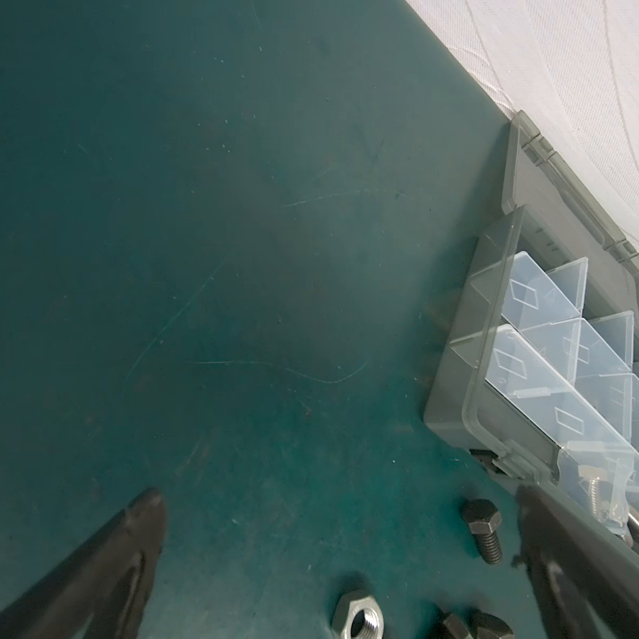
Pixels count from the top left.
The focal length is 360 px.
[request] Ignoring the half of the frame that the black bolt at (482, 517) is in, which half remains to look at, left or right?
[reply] left
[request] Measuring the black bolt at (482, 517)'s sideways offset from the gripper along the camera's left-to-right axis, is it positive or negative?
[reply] positive
